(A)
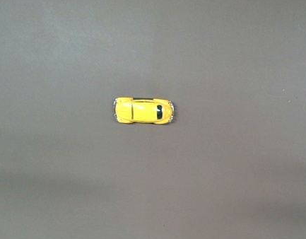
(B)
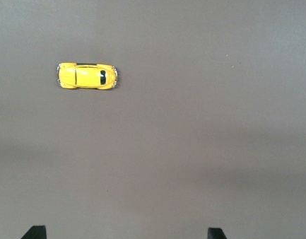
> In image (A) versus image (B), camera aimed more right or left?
Left.
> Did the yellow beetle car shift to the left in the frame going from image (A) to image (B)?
Yes.
